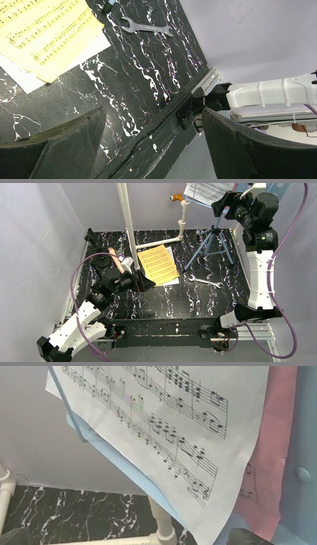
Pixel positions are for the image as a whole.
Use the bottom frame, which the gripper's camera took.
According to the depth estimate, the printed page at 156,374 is 0.198m from the camera.
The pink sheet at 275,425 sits 0.151m from the camera.
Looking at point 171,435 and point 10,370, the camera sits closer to point 171,435.
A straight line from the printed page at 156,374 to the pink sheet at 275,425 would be 0.073m long.
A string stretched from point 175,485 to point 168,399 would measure 0.054m.
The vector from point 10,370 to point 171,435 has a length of 0.502m.
